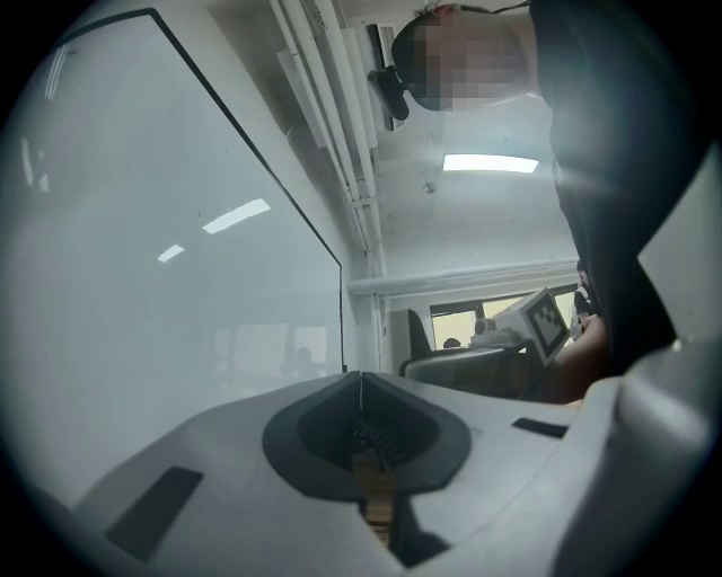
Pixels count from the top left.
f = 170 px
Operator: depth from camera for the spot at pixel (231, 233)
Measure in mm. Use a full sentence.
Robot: Seen from the camera, the spot at pixel (231, 233) lies at a depth of 289 mm.
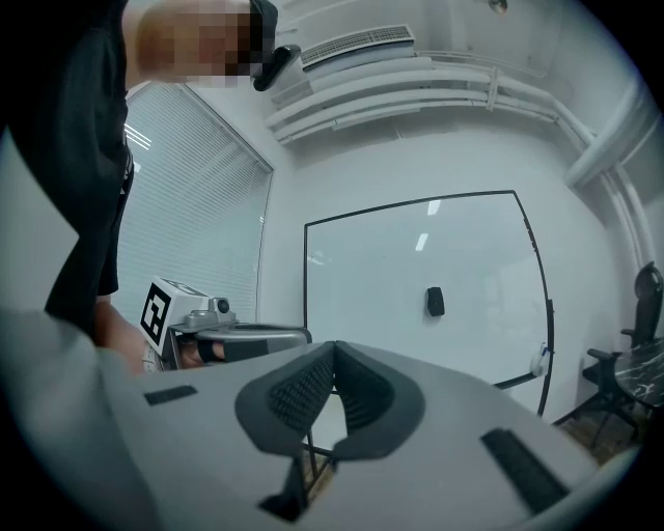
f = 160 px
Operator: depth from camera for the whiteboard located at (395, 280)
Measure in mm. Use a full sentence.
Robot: Seen from the camera, the whiteboard located at (395, 280) lies at a depth of 676 mm.
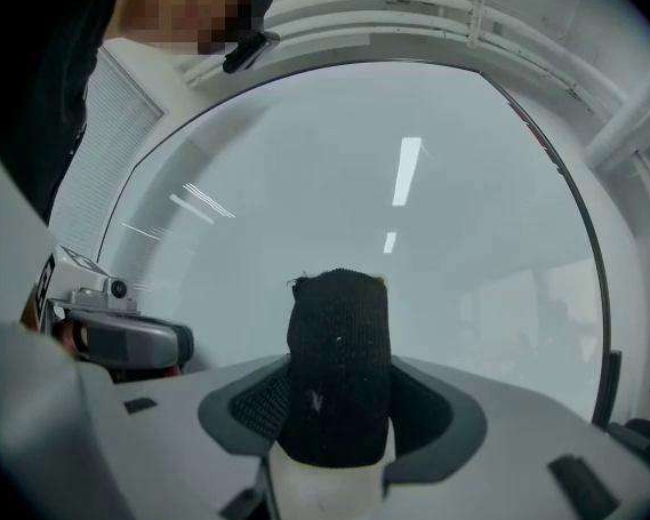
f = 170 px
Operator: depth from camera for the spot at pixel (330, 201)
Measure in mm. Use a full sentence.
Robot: Seen from the camera, the spot at pixel (330, 201) lies at a depth of 244 mm.
